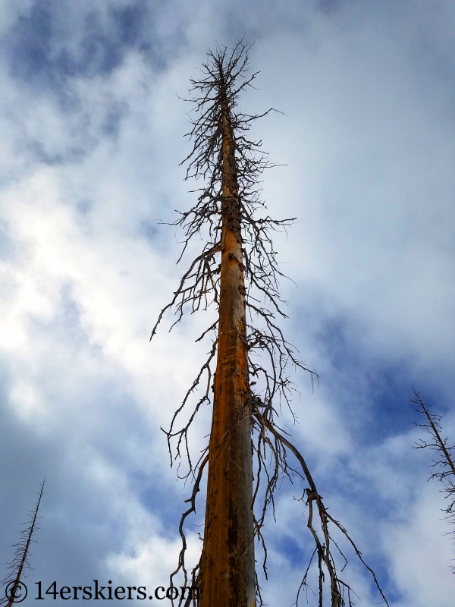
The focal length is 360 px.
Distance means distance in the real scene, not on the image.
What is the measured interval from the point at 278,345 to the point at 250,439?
112 cm

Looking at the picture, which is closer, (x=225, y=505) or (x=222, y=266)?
(x=225, y=505)

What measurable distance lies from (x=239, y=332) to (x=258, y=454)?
110 centimetres

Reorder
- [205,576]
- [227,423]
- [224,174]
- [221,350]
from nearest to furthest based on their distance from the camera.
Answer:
[205,576], [227,423], [221,350], [224,174]

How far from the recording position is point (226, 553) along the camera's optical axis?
223 cm

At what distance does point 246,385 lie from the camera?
3.16 meters

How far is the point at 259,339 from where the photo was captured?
3457 mm

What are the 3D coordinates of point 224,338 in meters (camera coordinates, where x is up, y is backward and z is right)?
(-0.33, -3.41, -0.03)

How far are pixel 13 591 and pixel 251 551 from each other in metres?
20.4

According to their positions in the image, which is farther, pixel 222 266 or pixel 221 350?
pixel 222 266

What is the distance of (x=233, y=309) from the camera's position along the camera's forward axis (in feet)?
11.8

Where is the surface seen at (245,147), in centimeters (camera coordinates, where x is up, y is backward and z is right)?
(266, -619, 30)

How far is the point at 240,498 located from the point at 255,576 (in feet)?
1.45

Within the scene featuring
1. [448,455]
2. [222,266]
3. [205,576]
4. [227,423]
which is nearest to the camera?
[205,576]

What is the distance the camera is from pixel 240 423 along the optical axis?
2795mm

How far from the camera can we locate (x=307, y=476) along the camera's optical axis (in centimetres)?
256

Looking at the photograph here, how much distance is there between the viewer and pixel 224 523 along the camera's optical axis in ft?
7.73

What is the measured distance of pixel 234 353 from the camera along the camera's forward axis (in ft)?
10.6

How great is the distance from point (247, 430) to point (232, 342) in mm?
809

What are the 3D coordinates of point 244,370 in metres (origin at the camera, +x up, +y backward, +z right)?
(-0.60, -3.26, 0.15)

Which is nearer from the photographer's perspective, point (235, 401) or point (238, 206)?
point (235, 401)

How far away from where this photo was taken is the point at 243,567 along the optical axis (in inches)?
86.8

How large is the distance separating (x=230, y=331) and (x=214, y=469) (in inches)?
48.0
